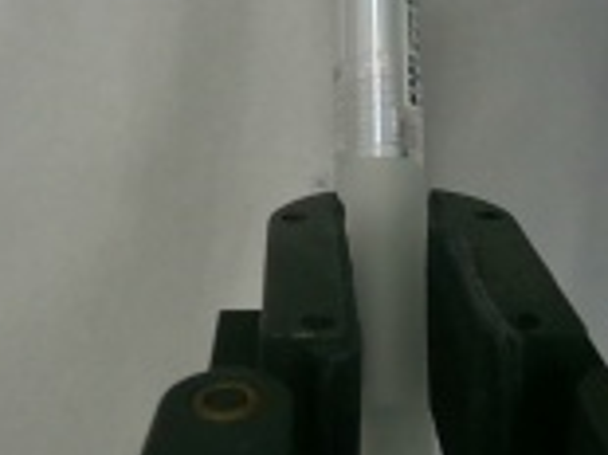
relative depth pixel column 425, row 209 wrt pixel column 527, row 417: 0.8 in
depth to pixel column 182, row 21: 6.4 in
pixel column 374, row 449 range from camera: 3.4 in
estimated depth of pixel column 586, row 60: 6.7 in
